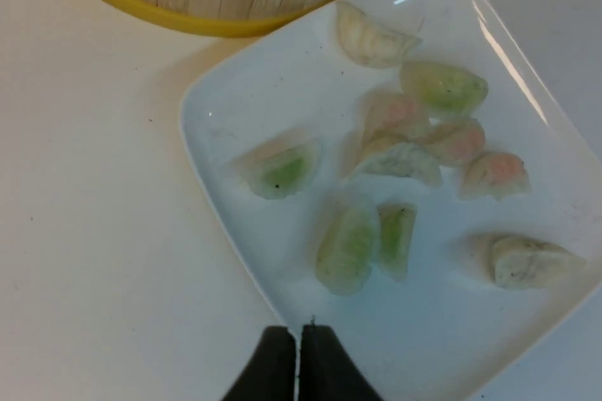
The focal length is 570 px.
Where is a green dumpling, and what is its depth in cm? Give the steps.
Location: (449, 89)
Opposite edges: (401, 81), (482, 101)
Span in pixels = sqrt((482 - 401)^2 + (101 - 81)^2) = 83 px
Actual span ≈ 5.2 cm
Distance = focal length * actual span / span in pixels = 570 * 5.2 / 83 = 35.7 cm
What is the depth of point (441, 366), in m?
0.334
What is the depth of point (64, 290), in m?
0.296
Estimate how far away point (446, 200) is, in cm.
35.8
